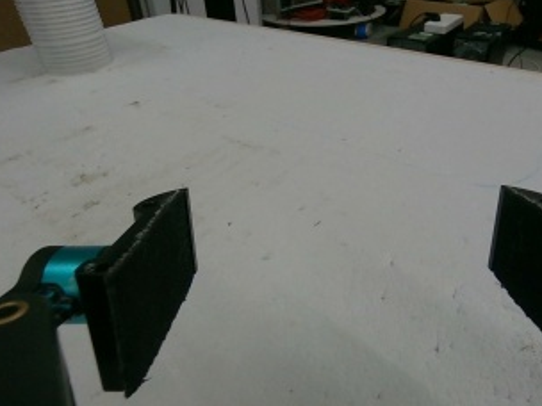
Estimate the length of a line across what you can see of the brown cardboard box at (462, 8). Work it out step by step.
Actual size: about 46.8 cm
Opposite edges: (405, 8), (517, 8)
Size in the image = 517 - 405 = 112 px
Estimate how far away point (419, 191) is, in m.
0.208
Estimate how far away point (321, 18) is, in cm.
222.3
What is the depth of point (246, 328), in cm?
14.5
